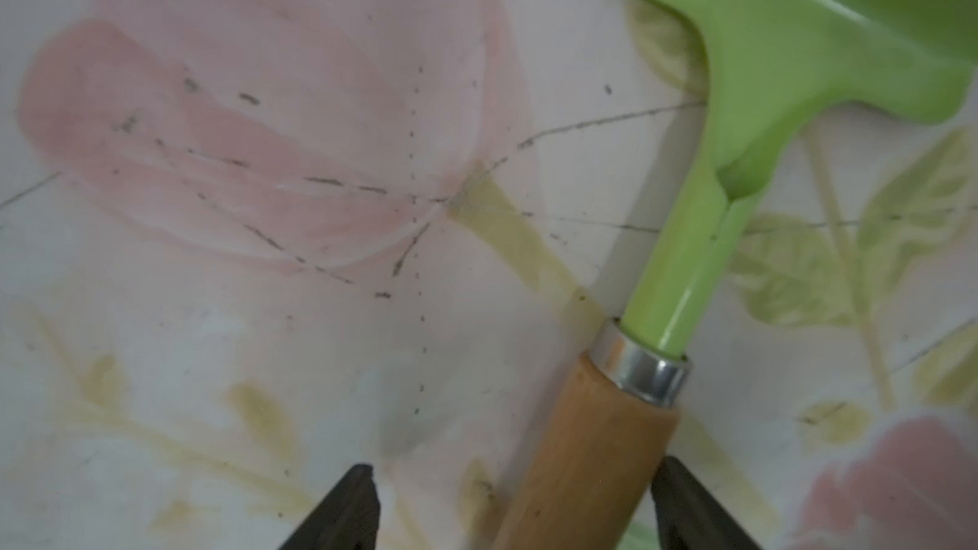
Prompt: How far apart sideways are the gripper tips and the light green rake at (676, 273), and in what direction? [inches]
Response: right 1.2

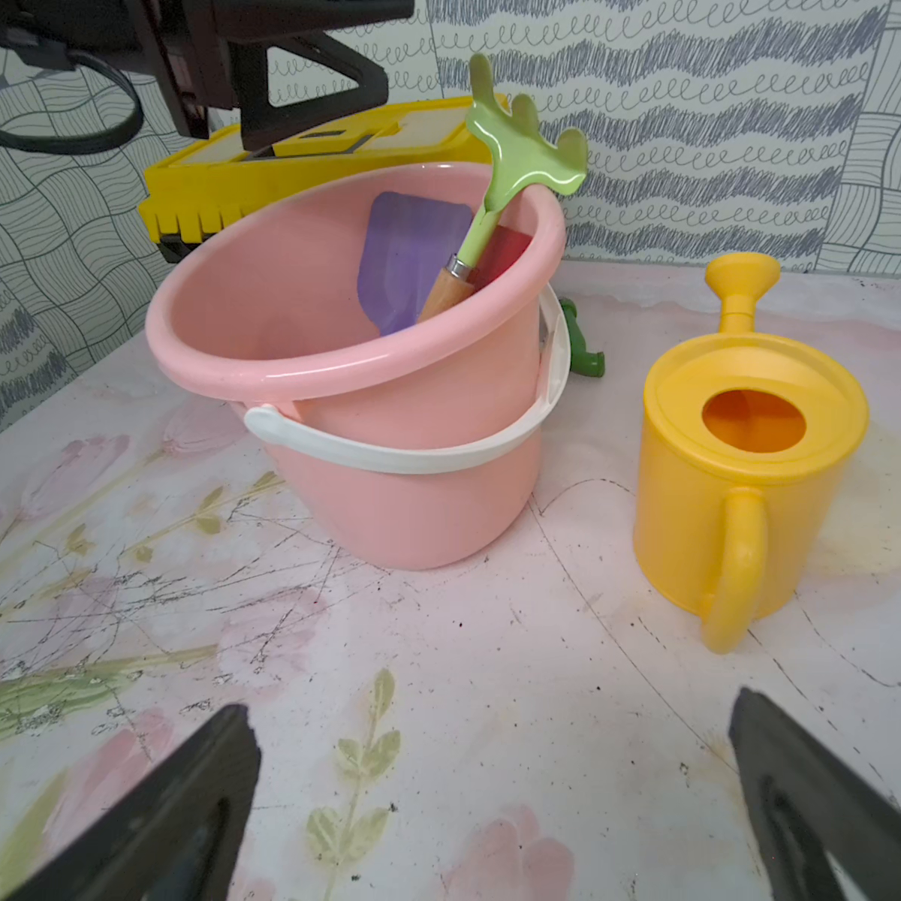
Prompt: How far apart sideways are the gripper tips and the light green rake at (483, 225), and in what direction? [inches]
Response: left 0.2

